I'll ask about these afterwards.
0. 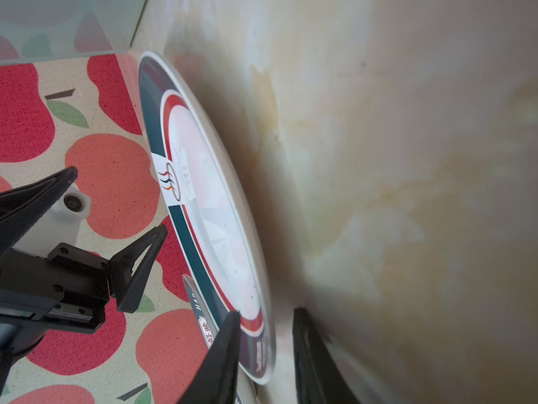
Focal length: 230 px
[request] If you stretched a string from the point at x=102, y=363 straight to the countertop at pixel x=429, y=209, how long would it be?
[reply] about 532 mm
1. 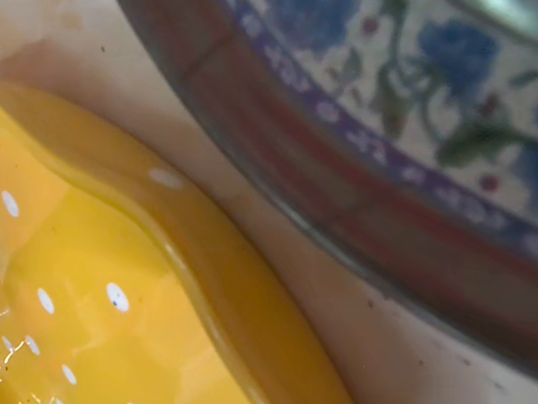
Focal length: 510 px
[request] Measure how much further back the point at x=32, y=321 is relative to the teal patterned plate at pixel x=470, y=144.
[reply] about 94 mm
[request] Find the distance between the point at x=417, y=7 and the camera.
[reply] about 61 mm
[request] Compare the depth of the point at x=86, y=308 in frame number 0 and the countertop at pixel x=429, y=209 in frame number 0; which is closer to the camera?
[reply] the countertop at pixel x=429, y=209 in frame number 0
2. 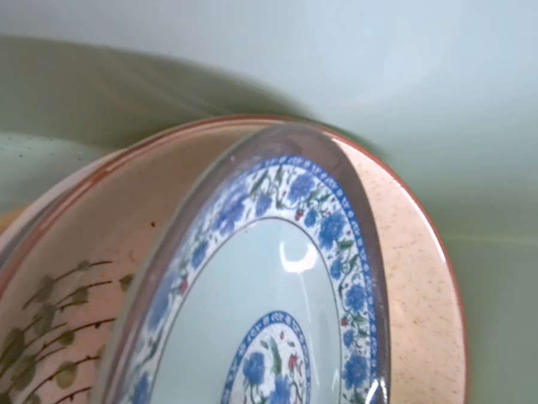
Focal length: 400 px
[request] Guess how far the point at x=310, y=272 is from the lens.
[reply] about 134 mm
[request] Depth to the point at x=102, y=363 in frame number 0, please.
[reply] about 389 mm
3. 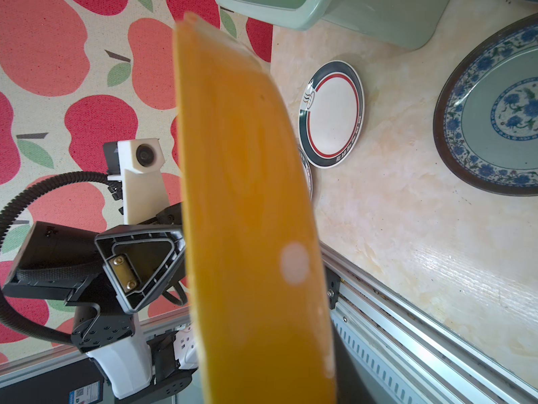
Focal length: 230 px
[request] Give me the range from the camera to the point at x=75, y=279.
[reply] about 253 mm
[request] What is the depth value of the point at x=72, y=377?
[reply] about 731 mm
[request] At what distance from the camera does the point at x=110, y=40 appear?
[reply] about 517 mm
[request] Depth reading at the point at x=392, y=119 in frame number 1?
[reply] about 64 mm
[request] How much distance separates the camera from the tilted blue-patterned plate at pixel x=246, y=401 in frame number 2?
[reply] about 111 mm
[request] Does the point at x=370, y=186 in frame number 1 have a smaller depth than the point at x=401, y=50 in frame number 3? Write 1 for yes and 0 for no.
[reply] 1
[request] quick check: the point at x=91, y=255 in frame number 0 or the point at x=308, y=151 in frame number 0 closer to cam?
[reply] the point at x=308, y=151 in frame number 0
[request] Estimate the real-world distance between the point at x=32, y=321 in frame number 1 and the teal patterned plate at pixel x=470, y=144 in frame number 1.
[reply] about 143 mm
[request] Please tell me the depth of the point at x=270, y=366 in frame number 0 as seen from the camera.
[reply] about 98 mm
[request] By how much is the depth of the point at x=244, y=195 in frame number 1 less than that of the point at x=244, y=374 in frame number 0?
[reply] 99 mm
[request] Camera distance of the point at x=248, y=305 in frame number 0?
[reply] about 133 mm
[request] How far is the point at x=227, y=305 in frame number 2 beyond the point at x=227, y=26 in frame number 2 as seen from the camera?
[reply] about 22 mm
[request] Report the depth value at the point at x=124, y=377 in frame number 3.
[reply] about 372 mm
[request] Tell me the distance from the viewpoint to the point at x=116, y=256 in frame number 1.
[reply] about 113 mm
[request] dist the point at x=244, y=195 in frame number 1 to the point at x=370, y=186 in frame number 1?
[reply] about 36 mm
